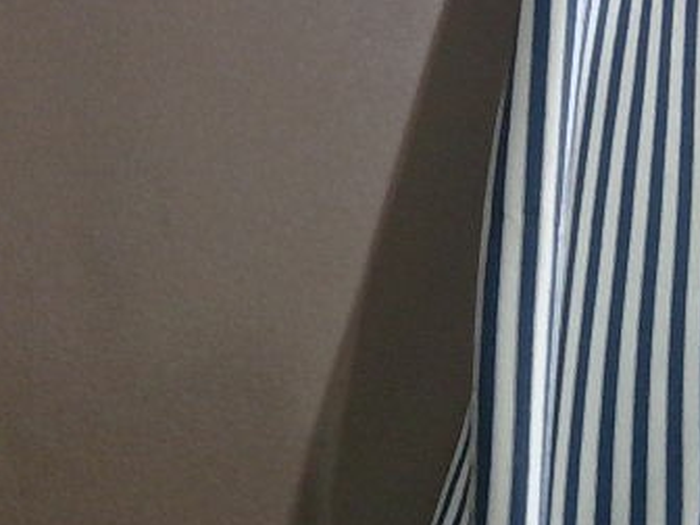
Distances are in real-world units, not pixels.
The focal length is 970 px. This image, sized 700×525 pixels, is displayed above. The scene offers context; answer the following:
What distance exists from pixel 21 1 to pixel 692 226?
130 millimetres

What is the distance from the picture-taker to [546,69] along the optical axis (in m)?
0.180

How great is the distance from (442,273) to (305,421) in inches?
1.50

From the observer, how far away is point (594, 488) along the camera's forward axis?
0.176 m

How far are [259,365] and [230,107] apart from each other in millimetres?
44

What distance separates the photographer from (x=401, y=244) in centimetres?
17.9

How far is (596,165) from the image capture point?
0.190 metres

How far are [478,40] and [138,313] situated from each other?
8.4 cm

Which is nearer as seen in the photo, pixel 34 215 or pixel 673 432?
pixel 34 215

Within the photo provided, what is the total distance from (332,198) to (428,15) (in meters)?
0.042

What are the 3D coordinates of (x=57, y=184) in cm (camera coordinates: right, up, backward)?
(-4.5, 1.2, -15.5)

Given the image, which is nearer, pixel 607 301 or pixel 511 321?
pixel 511 321

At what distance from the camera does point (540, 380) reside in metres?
0.159

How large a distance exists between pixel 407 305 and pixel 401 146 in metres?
0.029

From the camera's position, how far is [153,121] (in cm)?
16.2

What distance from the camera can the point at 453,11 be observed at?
18.7 cm

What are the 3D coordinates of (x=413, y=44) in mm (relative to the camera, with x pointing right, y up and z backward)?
(12, 41, -183)

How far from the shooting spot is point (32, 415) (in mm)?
151

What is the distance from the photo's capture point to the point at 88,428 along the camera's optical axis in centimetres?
15.4

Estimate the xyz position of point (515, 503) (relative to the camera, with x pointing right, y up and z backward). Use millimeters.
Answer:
(26, -38, -151)
